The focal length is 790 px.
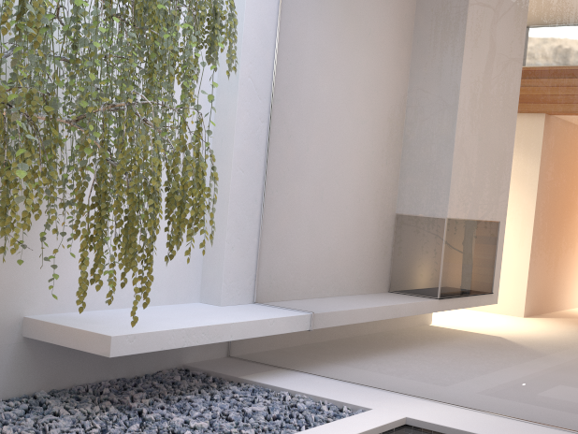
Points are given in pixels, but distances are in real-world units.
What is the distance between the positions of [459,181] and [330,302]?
3.75ft

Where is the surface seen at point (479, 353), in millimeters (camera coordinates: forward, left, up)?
(4209, -1050, -750)

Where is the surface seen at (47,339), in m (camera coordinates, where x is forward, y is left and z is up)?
(4.22, 1.17, -0.62)

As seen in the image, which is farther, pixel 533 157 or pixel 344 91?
pixel 344 91

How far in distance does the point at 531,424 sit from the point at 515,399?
0.52 feet

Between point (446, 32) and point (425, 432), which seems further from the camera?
point (446, 32)

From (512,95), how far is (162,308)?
2.37 meters

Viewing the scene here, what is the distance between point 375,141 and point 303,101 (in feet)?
2.07

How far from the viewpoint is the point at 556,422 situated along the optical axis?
3.89 metres

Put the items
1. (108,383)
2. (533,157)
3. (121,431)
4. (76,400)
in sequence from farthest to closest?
(108,383), (76,400), (533,157), (121,431)

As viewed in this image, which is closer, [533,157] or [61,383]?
[533,157]

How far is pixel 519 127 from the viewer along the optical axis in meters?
4.12

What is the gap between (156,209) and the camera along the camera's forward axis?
9.39 feet

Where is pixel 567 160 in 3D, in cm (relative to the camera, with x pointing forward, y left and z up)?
(393, -142, 30)

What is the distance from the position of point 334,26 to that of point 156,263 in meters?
1.78

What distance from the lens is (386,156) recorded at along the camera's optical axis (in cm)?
468

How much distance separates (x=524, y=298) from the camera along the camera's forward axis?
4047 mm

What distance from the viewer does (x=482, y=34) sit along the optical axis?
4292 millimetres

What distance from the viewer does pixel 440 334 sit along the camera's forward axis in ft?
14.4

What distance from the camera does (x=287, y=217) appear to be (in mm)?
5164

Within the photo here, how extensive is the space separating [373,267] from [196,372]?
1.26m

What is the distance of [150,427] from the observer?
12.6 ft

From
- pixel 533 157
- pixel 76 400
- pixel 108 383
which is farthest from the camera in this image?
pixel 108 383
